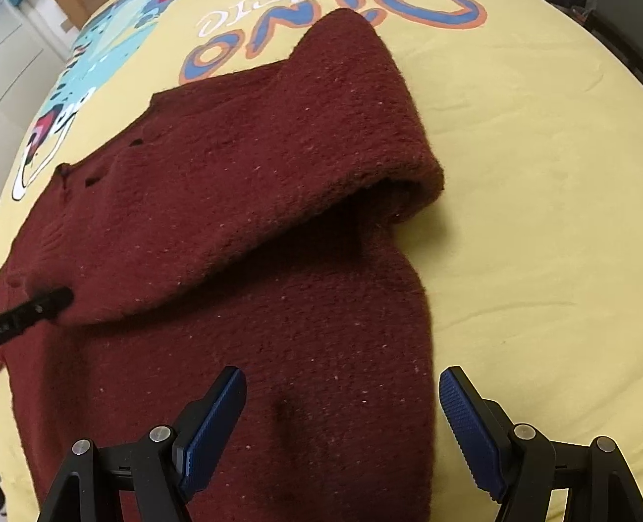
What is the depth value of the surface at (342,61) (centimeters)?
roughly 15.6 centimeters
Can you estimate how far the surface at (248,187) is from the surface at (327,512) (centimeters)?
roughly 18.4 centimeters
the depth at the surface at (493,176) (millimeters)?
roughly 159 millimeters
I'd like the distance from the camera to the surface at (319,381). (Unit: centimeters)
roughly 14.2 centimeters
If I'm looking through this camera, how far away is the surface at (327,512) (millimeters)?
roughly 119 millimeters
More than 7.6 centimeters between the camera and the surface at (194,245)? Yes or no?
yes
